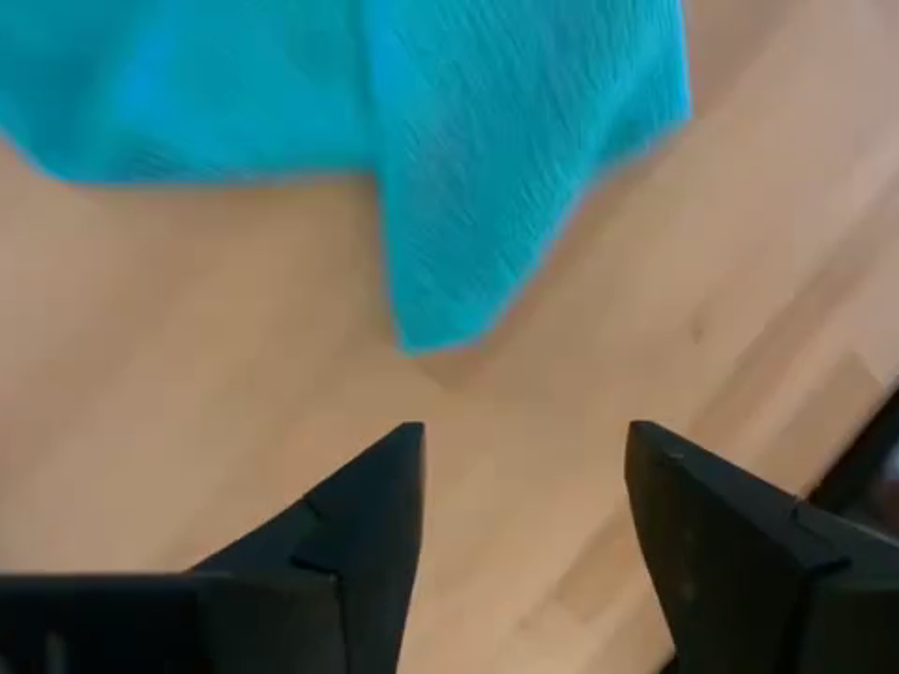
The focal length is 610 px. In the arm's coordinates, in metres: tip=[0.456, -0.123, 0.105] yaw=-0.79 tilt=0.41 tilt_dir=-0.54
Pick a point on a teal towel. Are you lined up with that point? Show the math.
Teal towel: at (426, 130)
Going straight down, the gripper lands at: (380, 328)
Offset right in the picture ~ 0.012 m
Offset up in the picture ~ 0.063 m
Picture right, in the arm's axes = (cos(yaw), sin(yaw)) = (cos(-0.79), sin(-0.79)) = (0.704, -0.710)
Picture up, in the arm's axes = (-sin(yaw), cos(yaw)) = (0.710, 0.704)
Move = offset right * picture right + offset up * picture up = 0.012 * (0.704, -0.710) + 0.063 * (0.710, 0.704) = (0.053, 0.036) m
Goal = tip + move = (0.456, -0.123) + (0.053, 0.036) = (0.509, -0.087) m
Distance to move = sqrt(0.053**2 + 0.036**2) = 0.064 m
Lined up (within 0.02 m)? 0.064 >= 0.02, so no
